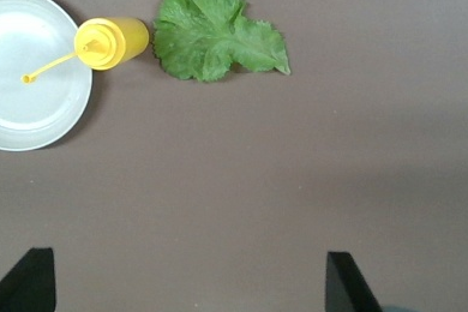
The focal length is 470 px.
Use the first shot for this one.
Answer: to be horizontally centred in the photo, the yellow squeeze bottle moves right.
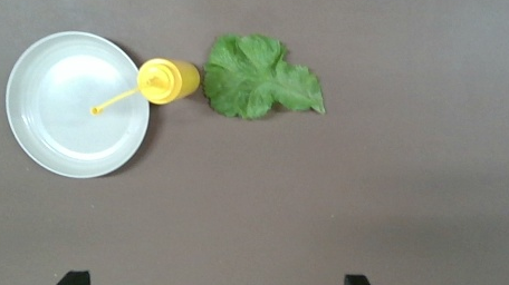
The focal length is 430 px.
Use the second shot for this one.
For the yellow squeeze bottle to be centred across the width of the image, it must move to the right.
